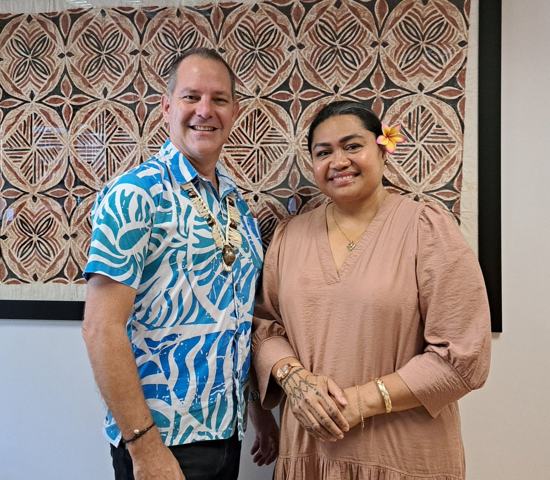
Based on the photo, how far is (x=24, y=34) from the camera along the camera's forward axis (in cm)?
166

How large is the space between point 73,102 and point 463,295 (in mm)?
1519

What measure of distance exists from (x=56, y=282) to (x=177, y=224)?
0.85m

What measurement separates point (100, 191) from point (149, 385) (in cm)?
86

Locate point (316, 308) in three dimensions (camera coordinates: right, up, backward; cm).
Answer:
(12, -19, -117)

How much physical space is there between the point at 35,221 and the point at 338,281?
1.22 m

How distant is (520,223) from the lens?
1457mm

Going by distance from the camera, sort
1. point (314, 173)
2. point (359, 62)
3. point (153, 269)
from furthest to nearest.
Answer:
point (359, 62)
point (314, 173)
point (153, 269)

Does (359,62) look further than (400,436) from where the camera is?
Yes

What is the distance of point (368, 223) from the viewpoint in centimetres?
124

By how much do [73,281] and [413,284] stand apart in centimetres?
125

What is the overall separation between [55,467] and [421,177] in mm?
1790

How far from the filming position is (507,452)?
1.48m

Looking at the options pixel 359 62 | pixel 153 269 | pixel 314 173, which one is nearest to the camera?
pixel 153 269

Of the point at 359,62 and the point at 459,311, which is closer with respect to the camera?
the point at 459,311

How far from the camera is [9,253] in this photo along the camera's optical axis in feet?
5.48

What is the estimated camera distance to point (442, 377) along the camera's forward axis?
106cm

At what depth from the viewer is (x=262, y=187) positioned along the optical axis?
1.56 meters

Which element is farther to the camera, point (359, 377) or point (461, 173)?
point (461, 173)

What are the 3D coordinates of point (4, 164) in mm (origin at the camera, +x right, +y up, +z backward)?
(-1062, 295, -1675)

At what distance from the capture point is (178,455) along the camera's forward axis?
3.52 ft

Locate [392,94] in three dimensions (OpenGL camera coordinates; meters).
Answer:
(0.41, 0.51, -1.49)

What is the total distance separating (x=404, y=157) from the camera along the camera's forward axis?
1495mm
